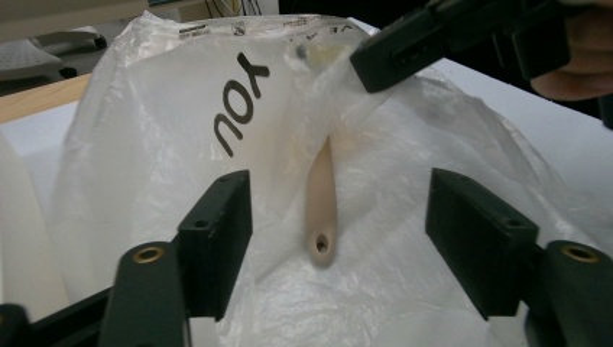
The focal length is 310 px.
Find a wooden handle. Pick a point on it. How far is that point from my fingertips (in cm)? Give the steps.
Where the fingertips would meet: at (333, 194), depth ≈ 11.4 cm
Wooden handle: at (321, 210), depth ≈ 22.5 cm
Forward = object depth − fingertip depth = 22.5 − 11.4 = 11.1 cm
Right of the fingertips ≈ 0.1 cm
Down from the fingertips ≈ 1.9 cm
Straight-line distance = √(forward² + right² + down²) = √(11.1² + 0.1² + 1.9²) = 11.3 cm
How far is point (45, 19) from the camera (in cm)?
105.9
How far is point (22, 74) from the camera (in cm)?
133.8
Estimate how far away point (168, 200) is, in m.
0.229
